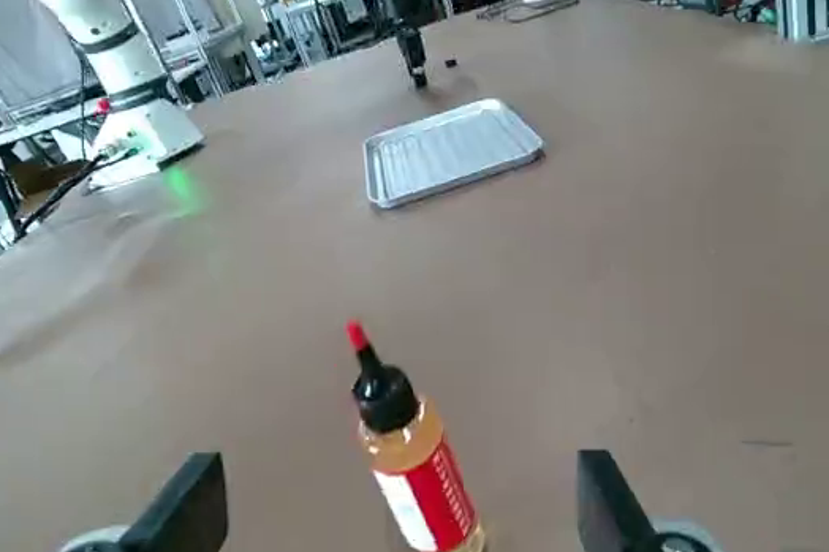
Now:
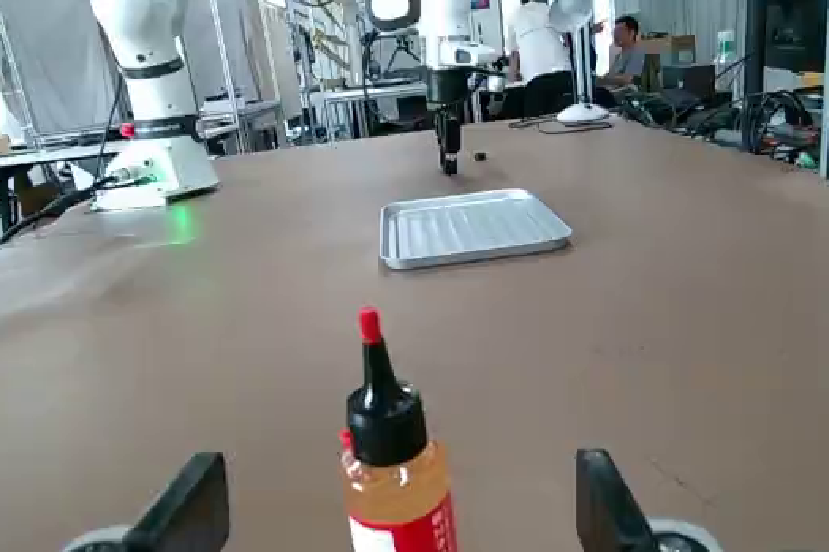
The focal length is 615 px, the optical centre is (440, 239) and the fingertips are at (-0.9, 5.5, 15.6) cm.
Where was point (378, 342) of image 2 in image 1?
[365, 346]
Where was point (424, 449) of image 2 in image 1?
[418, 412]
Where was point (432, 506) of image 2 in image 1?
[431, 450]
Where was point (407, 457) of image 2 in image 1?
[406, 421]
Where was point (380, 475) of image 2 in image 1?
[389, 438]
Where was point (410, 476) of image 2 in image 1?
[411, 433]
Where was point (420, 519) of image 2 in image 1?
[423, 462]
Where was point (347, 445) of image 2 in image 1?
[360, 419]
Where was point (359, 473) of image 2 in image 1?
[374, 439]
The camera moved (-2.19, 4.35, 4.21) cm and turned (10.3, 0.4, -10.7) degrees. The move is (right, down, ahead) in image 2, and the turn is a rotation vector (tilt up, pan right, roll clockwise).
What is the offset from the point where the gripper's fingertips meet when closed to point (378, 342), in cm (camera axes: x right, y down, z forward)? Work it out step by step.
Match in image 1: (365, 346)
Lens distortion: small
Without the rotation = (365, 346) rotated by (-10.3, -0.4, 10.7) degrees = (327, 447)
Parallax in y = 447 - 342 = 105 px
Pixels from centre = 447 - 239 = 208 px
Depth = (focal length * move down - pixels from centre * move ahead) / parallax = (615 * 4.35 - 208 * 4.21) / 105 = (2675.25 - 875.68) / 105 = 1799.57 / 105 = 17.1 cm
Right of the camera = (x - centre x) * depth / focal length = (378 - 440) * 17.1 / 615 = -1.7 cm
Down from the camera = (y - centre y) * depth / focal length = (342 - 239) * 17.1 / 615 = 2.9 cm
From the fingertips = (right, down, depth) - fingertips = (-1.7, 2.9, 17.1) - (-0.9, 5.5, 15.6) = (-0.8, -2.6, 1.5) cm
Between the fingers? no
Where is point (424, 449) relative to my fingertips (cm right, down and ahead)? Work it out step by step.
Match in image 1: (418, 412)
Lens distortion: small
Without the rotation = (418, 412) rotated by (-10.3, -0.4, 10.7) degrees = (367, 530)
Parallax in y = 530 - 449 = 81 px
Pixels from centre = 530 - 239 = 291 px
Depth = (focal length * move down - pixels from centre * move ahead) / parallax = (615 * 4.35 - 291 * 4.21) / 81 = (2675.25 - 1225.11) / 81 = 1450.14 / 81 = 17.9 cm
Right of the camera = (x - centre x) * depth / focal length = (424 - 440) * 17.9 / 615 = -0.5 cm
Down from the camera = (y - centre y) * depth / focal length = (449 - 239) * 17.9 / 615 = 6.1 cm
From the fingertips = (right, down, depth) - fingertips = (-0.5, 6.1, 17.9) - (-0.9, 5.5, 15.6) = (0.4, 0.6, 2.3) cm
Between the fingers? no
